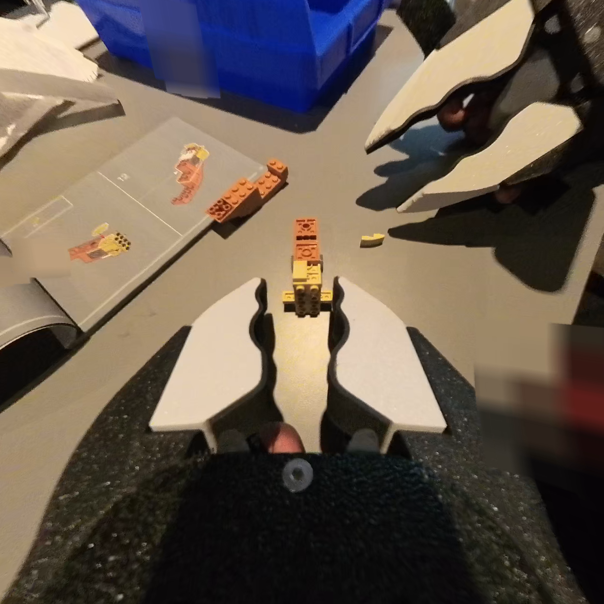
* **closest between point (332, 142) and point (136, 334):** point (136, 334)
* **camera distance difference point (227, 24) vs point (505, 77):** 6.9cm
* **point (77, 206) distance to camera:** 20.8cm
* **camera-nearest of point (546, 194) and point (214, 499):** point (214, 499)
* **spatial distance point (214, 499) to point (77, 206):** 26.0cm
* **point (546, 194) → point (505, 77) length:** 10.8cm
